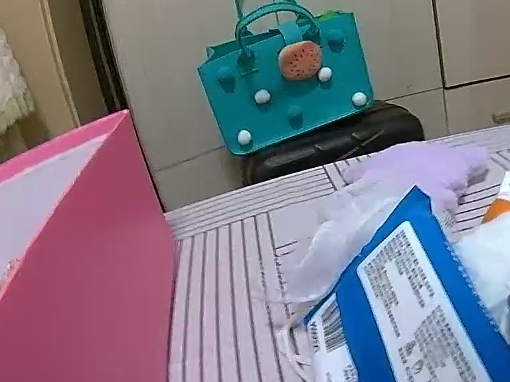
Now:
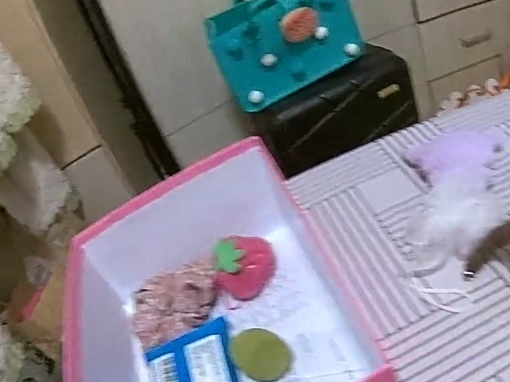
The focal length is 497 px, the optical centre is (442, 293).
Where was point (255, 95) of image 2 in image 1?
[243, 136]
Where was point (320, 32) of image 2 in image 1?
[323, 73]
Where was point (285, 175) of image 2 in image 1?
hidden
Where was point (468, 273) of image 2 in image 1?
hidden
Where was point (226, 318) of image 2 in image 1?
hidden
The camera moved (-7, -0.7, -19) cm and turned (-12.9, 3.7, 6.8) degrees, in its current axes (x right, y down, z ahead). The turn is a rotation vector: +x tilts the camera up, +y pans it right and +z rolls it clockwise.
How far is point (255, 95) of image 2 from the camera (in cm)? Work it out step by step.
Same point in image 1: (243, 136)
Lens distortion: too large to triangulate
Estimated depth ≈ 90.7 cm
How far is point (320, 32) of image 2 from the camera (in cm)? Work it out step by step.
Same point in image 1: (323, 73)
Lens distortion: too large to triangulate
Estimated depth ≈ 88.4 cm
